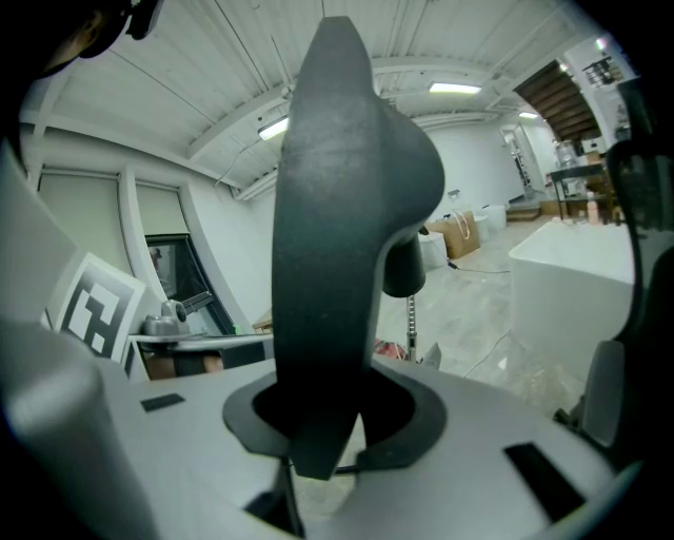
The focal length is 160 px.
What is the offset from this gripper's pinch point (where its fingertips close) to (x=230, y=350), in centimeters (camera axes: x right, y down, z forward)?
(-7.3, 0.6, -0.9)

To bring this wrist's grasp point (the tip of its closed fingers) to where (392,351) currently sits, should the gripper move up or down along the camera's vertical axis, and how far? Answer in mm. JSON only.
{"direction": "down", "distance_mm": 324}

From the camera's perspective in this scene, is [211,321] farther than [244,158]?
No

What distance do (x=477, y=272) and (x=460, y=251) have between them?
687 millimetres

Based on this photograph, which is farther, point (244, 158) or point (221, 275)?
point (244, 158)

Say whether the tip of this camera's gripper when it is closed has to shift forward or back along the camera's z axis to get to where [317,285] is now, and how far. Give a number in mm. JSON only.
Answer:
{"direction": "back", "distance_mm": 53}

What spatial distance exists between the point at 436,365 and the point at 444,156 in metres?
3.756

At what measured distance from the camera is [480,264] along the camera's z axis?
168.4cm

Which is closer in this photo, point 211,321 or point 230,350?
point 230,350

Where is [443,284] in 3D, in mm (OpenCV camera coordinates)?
(1295, 160, 1746)

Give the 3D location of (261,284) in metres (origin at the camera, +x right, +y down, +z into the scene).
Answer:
(-1.182, 0.200, 2.305)

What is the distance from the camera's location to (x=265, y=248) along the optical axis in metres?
2.869

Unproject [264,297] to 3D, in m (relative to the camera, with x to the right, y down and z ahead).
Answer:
(-1.102, 0.400, 2.240)

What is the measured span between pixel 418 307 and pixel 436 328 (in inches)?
16.48

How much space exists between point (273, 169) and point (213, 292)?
2.430 m

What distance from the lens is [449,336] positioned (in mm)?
1028

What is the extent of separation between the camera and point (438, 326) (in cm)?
119.0

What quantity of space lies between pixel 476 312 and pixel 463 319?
0.132 metres

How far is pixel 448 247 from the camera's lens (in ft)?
7.357

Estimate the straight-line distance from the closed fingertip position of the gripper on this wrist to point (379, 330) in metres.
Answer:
1.586

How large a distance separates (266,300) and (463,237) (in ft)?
10.435

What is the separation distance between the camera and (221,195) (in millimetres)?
2043

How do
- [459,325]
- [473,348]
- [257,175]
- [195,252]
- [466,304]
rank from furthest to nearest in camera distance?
[257,175], [195,252], [466,304], [459,325], [473,348]

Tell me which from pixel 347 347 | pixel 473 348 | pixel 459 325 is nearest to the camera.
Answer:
pixel 347 347

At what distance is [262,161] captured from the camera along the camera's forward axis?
2.275 m

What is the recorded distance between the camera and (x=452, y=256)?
221.8cm

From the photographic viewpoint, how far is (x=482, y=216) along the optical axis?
2177 millimetres
